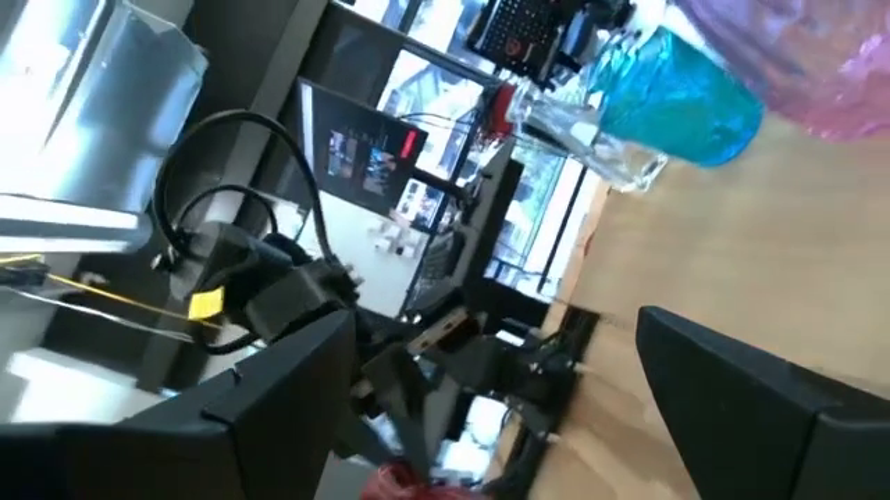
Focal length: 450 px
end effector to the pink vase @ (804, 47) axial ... 0.106 m
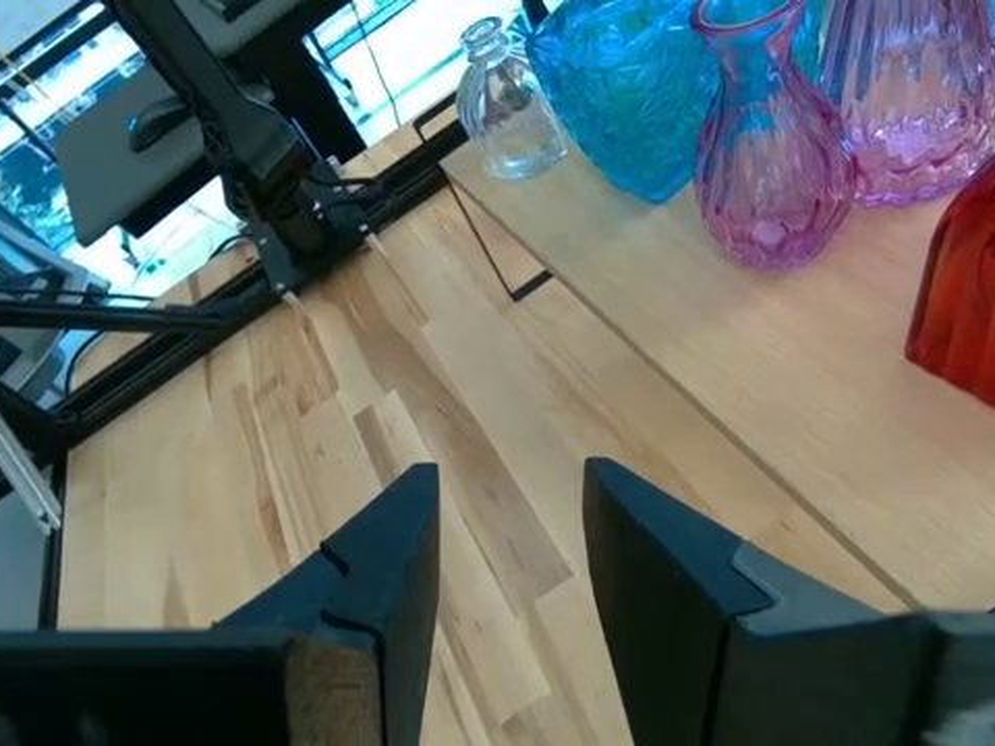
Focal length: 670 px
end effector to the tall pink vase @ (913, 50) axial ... 0.174 m
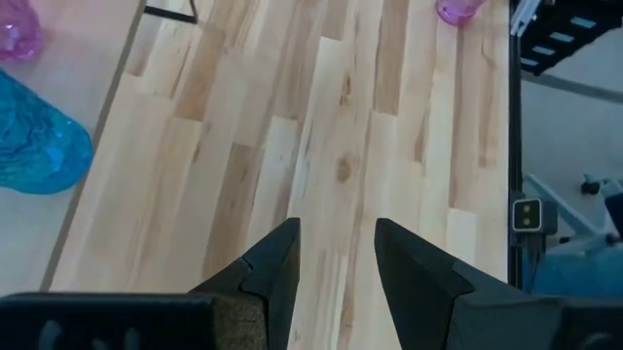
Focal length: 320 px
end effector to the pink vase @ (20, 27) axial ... 0.158 m
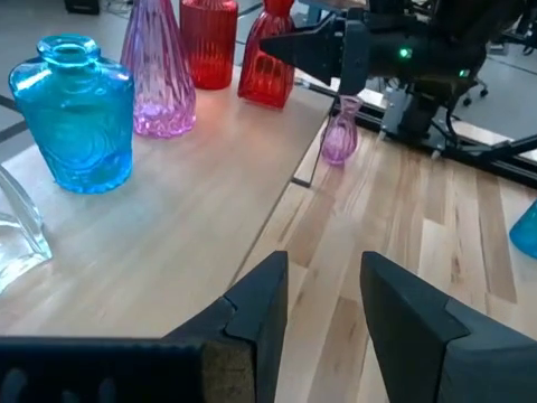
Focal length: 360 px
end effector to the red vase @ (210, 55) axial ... 0.315 m
